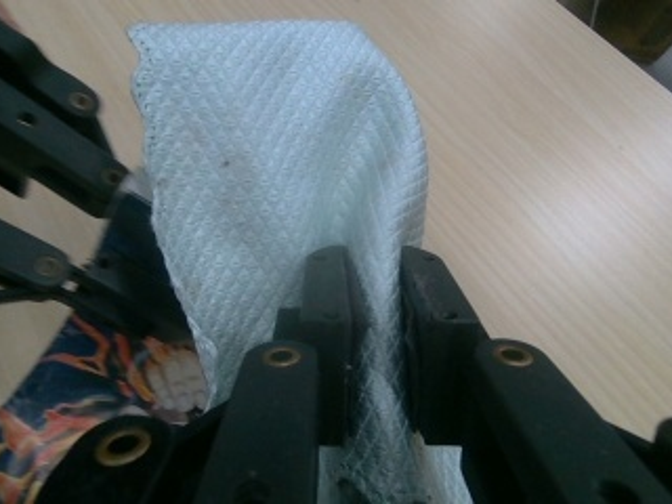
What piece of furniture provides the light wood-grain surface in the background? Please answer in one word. Table
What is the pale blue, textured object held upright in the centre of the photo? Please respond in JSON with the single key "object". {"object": "cloth"}
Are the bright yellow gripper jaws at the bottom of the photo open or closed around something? The gripper jaws are black rather than bright yellow, and they are closed around something.
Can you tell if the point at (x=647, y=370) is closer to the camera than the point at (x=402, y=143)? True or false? false
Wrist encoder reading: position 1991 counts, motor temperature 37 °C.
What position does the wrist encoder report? The wrist encoder reports a position of 1991 counts.
